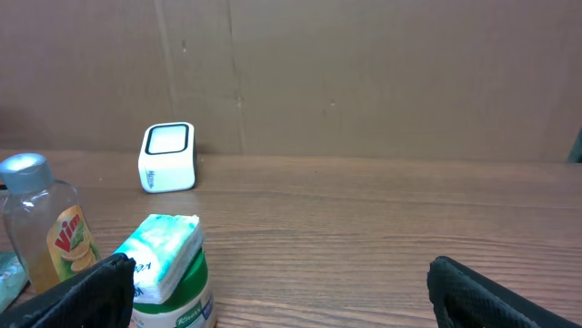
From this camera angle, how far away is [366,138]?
60.8cm

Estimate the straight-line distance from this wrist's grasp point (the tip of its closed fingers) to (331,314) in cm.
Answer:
22.9

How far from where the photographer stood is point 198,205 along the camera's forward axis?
47.2cm

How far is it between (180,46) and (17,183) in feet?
1.362

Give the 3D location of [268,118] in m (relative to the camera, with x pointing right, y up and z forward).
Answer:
(-0.041, 0.091, 0.617)

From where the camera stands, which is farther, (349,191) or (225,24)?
(225,24)

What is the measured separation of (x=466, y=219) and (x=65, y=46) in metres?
0.812

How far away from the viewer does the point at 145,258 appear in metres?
0.210

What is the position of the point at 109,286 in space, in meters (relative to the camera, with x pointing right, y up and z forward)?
(-0.047, -0.033, 0.078)

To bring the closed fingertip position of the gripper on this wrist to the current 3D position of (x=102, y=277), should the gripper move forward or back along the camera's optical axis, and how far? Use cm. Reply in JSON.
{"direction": "back", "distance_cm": 1.9}

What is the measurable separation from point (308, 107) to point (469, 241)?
1.183 feet

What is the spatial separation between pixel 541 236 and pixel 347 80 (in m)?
0.380

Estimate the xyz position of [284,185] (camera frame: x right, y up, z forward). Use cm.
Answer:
(-0.7, -4.0, 52.4)

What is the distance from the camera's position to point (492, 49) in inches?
19.91

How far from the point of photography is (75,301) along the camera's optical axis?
66 millimetres

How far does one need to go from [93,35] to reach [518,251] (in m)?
0.805

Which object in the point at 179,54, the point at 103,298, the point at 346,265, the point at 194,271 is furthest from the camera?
the point at 179,54

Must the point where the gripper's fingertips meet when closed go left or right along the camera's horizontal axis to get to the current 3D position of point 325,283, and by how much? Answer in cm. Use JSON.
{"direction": "right", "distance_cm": 4.1}

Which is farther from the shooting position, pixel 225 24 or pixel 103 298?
pixel 225 24

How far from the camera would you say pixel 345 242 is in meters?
0.384

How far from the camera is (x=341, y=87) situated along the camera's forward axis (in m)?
0.570

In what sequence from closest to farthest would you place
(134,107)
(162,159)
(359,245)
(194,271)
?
(194,271) → (359,245) → (162,159) → (134,107)

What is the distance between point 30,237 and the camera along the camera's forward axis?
0.825ft

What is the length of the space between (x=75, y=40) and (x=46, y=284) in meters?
0.536

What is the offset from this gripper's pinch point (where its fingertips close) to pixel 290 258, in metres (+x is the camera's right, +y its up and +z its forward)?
(0.003, -0.082, 0.266)

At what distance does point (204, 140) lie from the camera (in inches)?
26.02

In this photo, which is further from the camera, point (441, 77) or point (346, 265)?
point (441, 77)
